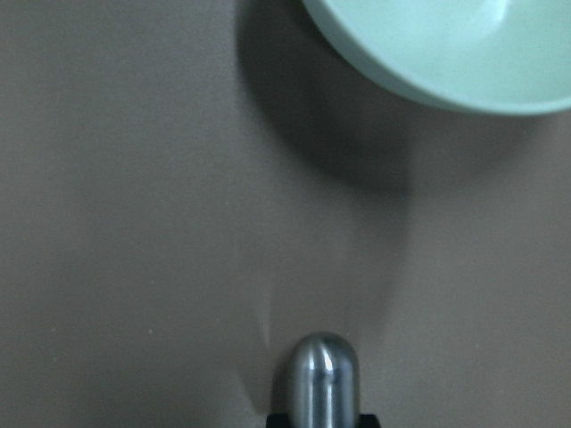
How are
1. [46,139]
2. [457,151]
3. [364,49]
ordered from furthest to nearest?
[457,151] → [46,139] → [364,49]

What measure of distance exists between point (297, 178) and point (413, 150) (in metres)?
0.049

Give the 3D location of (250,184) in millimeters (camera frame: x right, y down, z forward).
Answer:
(-14, -11, 159)

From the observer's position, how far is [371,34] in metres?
0.151

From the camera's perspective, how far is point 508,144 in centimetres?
17.2

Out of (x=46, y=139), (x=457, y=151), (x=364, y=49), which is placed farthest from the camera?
(x=457, y=151)

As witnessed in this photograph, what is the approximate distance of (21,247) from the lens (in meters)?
0.150

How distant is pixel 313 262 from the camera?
0.538 feet

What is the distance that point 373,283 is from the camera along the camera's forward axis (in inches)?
6.60

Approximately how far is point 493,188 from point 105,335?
0.542ft

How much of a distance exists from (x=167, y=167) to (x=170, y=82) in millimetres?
31

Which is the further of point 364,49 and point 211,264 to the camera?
point 211,264

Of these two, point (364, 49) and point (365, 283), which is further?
point (365, 283)

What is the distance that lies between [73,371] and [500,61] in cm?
19.5

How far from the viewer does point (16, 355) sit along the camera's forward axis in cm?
15.2

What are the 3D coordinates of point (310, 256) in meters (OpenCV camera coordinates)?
(0.009, 0.017, 0.164)

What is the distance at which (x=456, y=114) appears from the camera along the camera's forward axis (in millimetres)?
168

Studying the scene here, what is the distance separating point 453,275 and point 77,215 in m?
0.150

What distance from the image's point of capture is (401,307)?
0.170 metres

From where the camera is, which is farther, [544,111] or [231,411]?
[231,411]

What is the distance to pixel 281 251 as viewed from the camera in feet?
0.532

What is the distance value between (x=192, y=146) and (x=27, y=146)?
0.191 ft

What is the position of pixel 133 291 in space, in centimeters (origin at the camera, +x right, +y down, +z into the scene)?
(-5.8, 3.0, 15.5)
